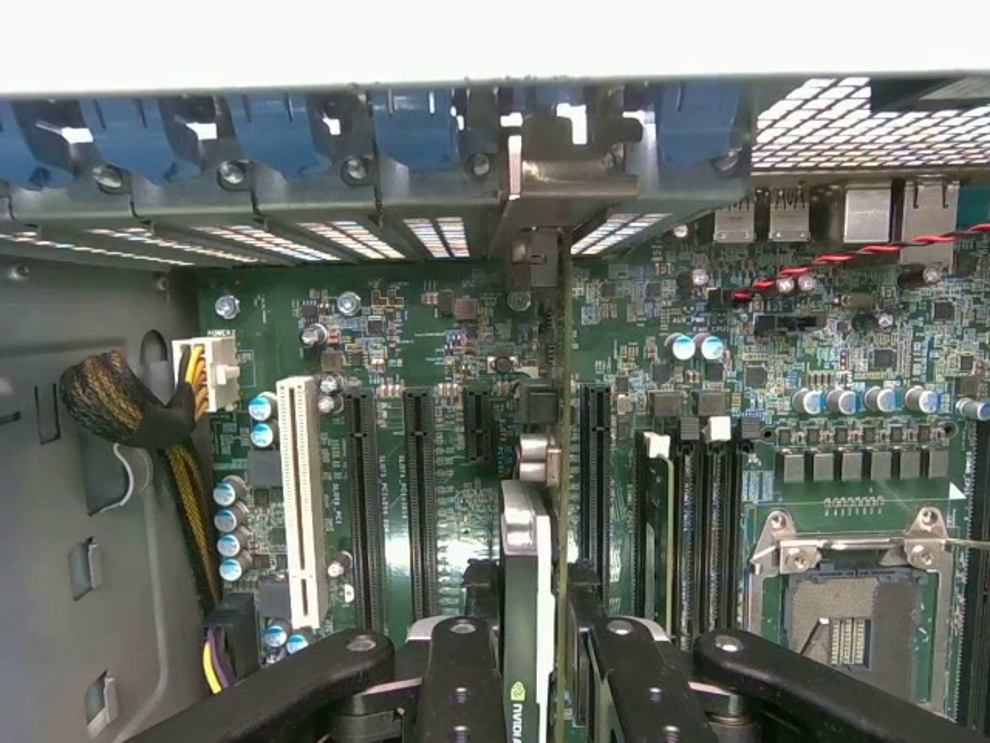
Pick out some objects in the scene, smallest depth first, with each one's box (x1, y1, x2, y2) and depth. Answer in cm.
1. blue plastic latch: [80, 99, 201, 184]; 8.8 cm
2. blue plastic latch: [227, 93, 333, 176]; 8.9 cm
3. blue plastic latch: [654, 80, 741, 167]; 8.9 cm
4. blue plastic latch: [370, 90, 459, 172]; 8.9 cm
5. black yellow cable bundle: [60, 347, 221, 615]; 14.4 cm
6. white power connector: [172, 336, 240, 412]; 19.6 cm
7. white pci slot: [277, 376, 329, 628]; 20.0 cm
8. blue capacitor: [251, 423, 275, 449]; 20.8 cm
9. black expansion slot: [463, 385, 495, 464]; 21.1 cm
10. black expansion slot: [719, 440, 752, 627]; 21.2 cm
11. black expansion slot: [404, 387, 441, 619]; 21.2 cm
12. black expansion slot: [579, 384, 611, 602]; 21.2 cm
13. black expansion slot: [633, 430, 656, 621]; 21.5 cm
14. black expansion slot: [345, 389, 384, 630]; 21.7 cm
15. green motherboard: [198, 238, 990, 717]; 21.9 cm
16. black expansion slot: [673, 418, 707, 652]; 22.2 cm

